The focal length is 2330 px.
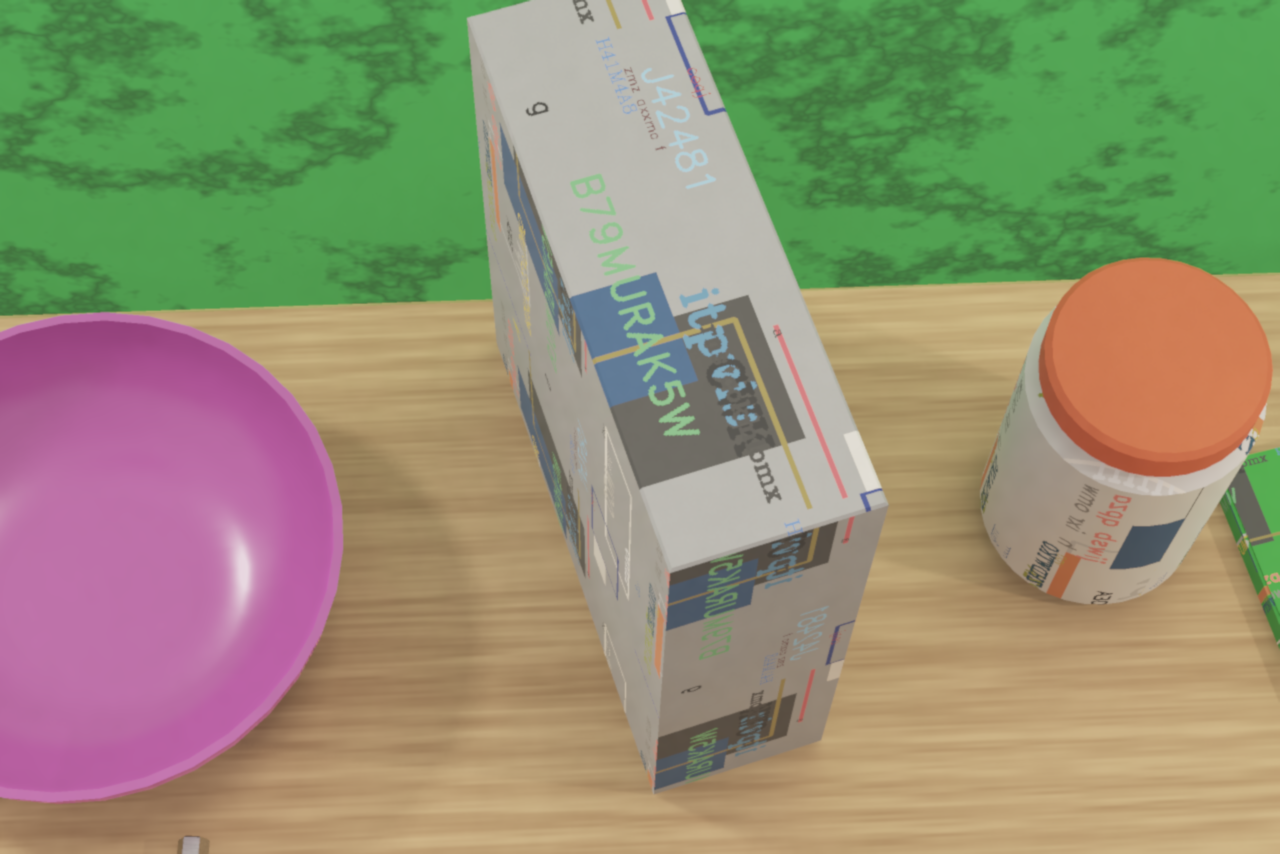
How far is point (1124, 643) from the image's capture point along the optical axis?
2.541ft

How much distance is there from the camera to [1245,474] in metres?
0.790

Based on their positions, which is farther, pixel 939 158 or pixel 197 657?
pixel 939 158

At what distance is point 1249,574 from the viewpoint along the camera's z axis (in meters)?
0.785

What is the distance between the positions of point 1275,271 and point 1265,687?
0.569 m

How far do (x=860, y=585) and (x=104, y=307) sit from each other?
2.414 ft

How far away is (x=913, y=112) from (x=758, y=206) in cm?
52.9

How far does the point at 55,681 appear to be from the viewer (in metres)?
0.759

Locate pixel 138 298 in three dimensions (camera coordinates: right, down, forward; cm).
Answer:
(-27.1, -6.9, 125.9)

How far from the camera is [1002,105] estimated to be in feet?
3.683

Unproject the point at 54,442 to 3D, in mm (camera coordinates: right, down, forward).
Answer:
(-198, 5, 789)

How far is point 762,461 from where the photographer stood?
0.583 meters

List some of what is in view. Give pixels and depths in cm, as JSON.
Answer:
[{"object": "box", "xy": [669, 382], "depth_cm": 59.2}]

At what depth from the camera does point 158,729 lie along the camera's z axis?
2.452 ft

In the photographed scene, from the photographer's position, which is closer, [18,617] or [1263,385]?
[1263,385]

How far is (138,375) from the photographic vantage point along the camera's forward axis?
78.6 cm

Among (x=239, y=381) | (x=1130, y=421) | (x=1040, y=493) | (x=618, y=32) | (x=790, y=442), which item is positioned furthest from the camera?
(x=239, y=381)

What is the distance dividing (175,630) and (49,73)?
389mm
